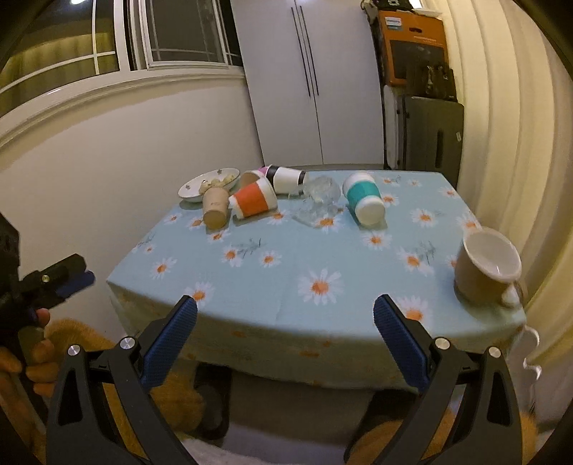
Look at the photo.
(1) Is it more than 7 inches from the camera to the point at [311, 275]? Yes or no?
Solution: Yes.
(2) Is it more than 100 inches from the camera to the point at [213, 73]? Yes or no?
Solution: No.
(3) Is it more than 9 inches from the camera to the point at [225, 405]? Yes or no?
Solution: Yes.
(4) Is it more than 8 inches from the camera to the point at [180, 341]? Yes or no?
Solution: No.
(5) Is it more than 100 inches from the camera to the point at [368, 153]? Yes or no?
Solution: No.
(6) Is it more than 30 inches from the camera to the point at [316, 224]? Yes or no?
Solution: No.
(7) Tell me how far into the scene the point at [271, 152] sits, measured from the camera. (Unit: inches) Leave out the unit.
Solution: 70.2
(8) Report the point-to-point distance between the point at [213, 73] and the point at [225, 405]. (Unit: inches) Leave out the unit.
Solution: 65.3
